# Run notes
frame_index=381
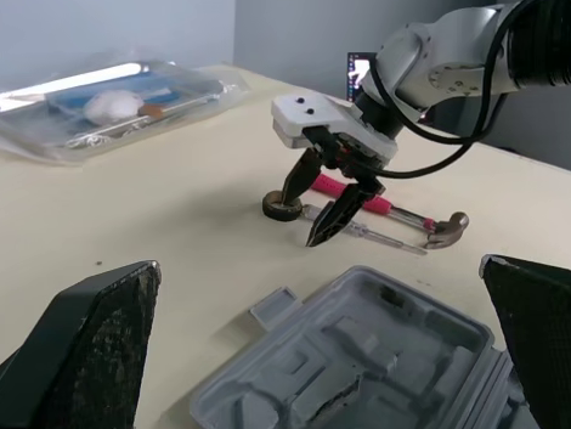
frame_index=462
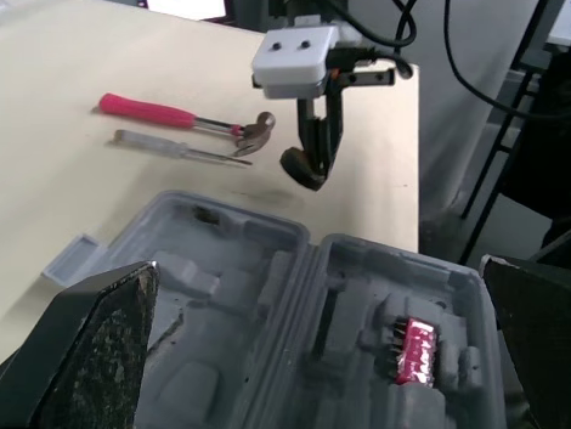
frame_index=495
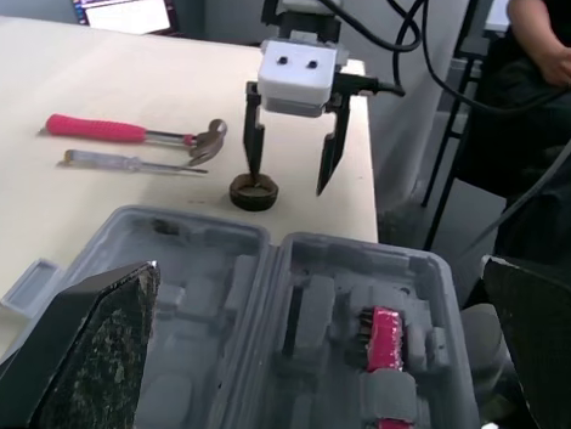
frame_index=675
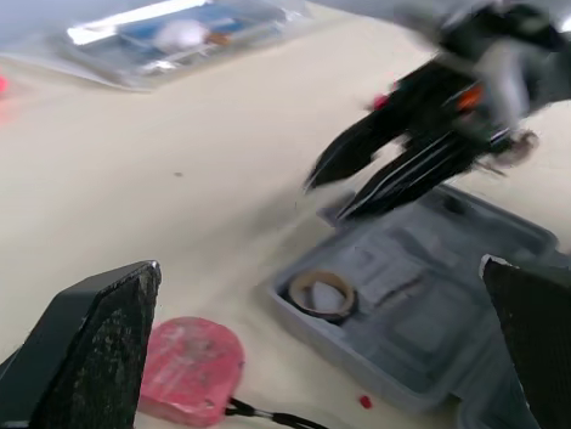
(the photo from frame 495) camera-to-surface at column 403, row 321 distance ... 11 inches
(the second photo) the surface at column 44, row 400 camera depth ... 2 inches
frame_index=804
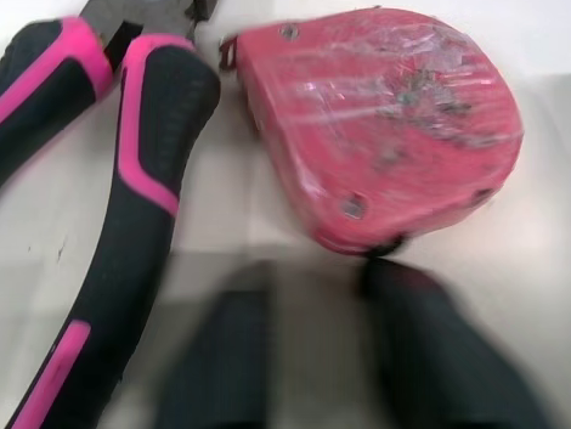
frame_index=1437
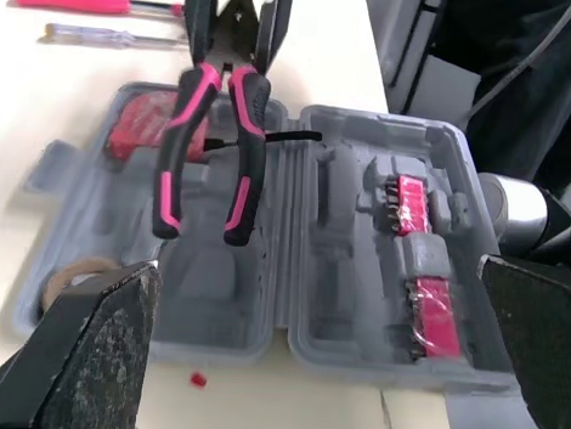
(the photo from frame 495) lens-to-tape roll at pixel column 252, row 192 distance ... 16 inches
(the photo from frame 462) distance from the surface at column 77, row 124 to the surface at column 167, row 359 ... 11 inches
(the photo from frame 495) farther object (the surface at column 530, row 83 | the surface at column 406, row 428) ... the surface at column 530, row 83
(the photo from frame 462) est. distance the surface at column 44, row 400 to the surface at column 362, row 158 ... 17 inches
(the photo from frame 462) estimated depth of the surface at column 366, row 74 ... 13 inches
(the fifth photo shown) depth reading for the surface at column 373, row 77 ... 4 inches
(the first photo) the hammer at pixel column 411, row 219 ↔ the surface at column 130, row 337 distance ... 17 inches
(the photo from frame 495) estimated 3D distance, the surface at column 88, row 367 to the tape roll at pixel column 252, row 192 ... 13 inches
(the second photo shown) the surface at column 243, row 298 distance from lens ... 11 inches
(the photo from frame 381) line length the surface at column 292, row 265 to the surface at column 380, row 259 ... 3 inches
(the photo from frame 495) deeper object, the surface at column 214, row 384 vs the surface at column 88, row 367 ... the surface at column 214, row 384
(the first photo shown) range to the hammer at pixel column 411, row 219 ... 19 inches
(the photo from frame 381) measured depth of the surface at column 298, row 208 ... 18 inches
